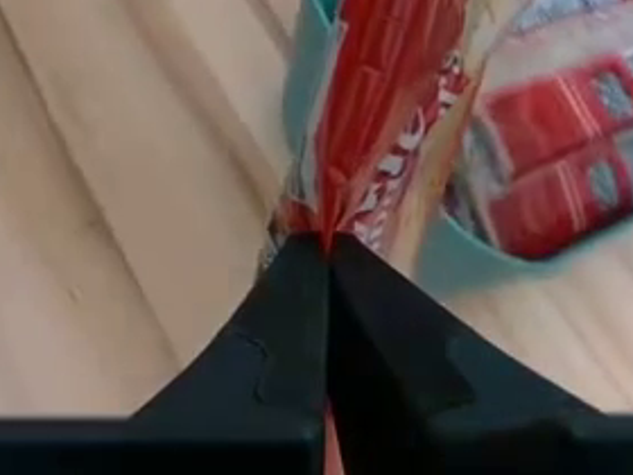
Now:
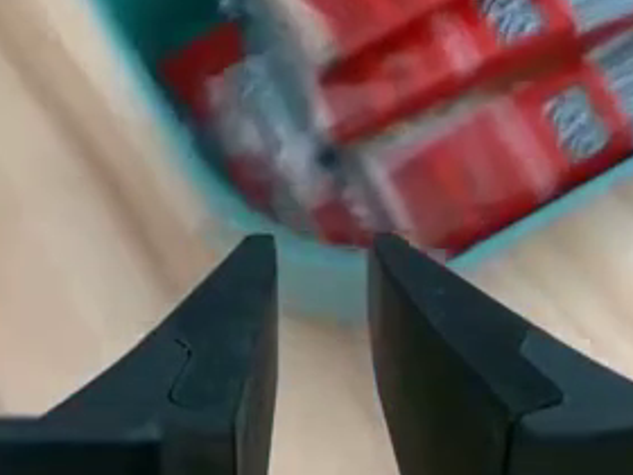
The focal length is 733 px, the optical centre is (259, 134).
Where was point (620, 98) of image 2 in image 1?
[629, 172]
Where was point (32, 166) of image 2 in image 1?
[181, 153]
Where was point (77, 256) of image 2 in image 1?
[222, 231]
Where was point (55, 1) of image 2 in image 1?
[190, 15]
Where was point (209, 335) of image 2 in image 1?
on the gripper
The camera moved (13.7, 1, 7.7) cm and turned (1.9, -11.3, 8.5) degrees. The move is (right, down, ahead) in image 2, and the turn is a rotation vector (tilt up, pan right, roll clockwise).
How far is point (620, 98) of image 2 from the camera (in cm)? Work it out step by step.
Match in image 1: (629, 172)
Lens distortion: small
With the camera's turn undone = (629, 172) rotated by (-1.9, 11.3, -8.5) degrees = (837, 129)
Shift in x = 837 - 620 = 217 px
Pixels from centre = 837 - 259 = 578 px
Depth = (focal length * move right - pixels from centre * move ahead) / shift = (733 * 13.7 - 578 * 7.7) / 217 = (10042.1 - 4450.6) / 217 = 5591.5 / 217 = 25.8 cm
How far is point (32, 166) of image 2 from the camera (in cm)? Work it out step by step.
Match in image 1: (181, 153)
Lens distortion: small
With the camera's turn undone = (181, 153) rotated by (-1.9, 11.3, -8.5) degrees = (331, 178)
Shift in x = 331 - 32 = 299 px
Pixels from centre = 331 - 259 = 72 px
Depth = (focal length * move right - pixels from centre * move ahead) / shift = (733 * 13.7 - 72 * 7.7) / 299 = (10042.1 - 554.4) / 299 = 9487.7 / 299 = 31.7 cm
